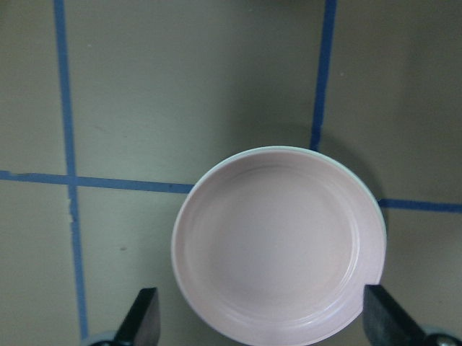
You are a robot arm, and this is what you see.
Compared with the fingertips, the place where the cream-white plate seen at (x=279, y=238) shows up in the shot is higher.
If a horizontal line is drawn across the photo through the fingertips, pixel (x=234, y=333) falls below it.
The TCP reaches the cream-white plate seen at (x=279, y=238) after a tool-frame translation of 0.034 metres to the right, 0.028 metres down and 0.179 metres forward.
